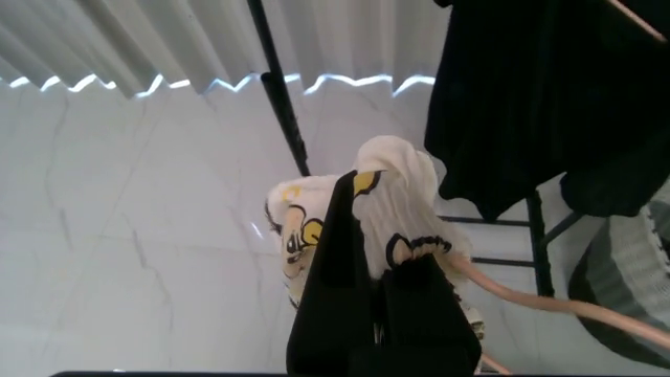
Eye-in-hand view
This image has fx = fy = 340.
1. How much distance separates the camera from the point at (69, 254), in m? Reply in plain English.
Relative to the camera, the point at (69, 254) sits at a depth of 1.31 meters.
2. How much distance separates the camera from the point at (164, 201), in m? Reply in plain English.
Relative to the camera, the point at (164, 201) sits at a depth of 1.36 meters.
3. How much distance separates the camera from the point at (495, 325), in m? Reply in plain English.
Relative to the camera, the point at (495, 325) sits at a depth of 1.04 meters.
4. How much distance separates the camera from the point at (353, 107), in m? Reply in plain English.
Relative to the camera, the point at (353, 107) sits at a depth of 1.47 meters.
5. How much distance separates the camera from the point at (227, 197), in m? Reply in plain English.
Relative to the camera, the point at (227, 197) sits at a depth of 1.34 meters.
